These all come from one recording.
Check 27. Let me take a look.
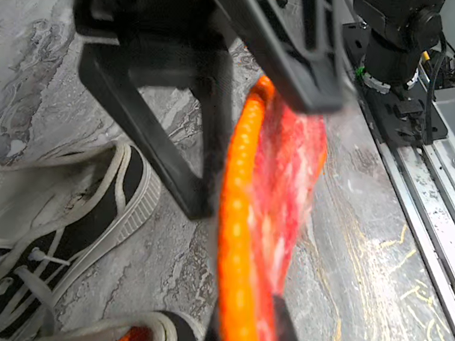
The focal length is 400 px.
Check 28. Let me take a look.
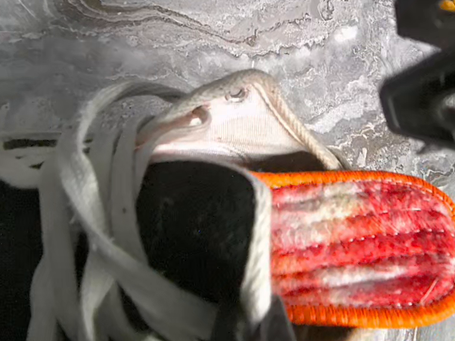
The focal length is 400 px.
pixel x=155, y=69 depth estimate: 218 millimetres
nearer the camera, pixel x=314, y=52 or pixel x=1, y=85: Pixel x=1, y=85
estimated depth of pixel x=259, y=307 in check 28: 92 millimetres
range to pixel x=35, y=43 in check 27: 560 millimetres
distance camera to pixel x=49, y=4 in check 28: 195 millimetres
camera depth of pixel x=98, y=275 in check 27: 388 millimetres
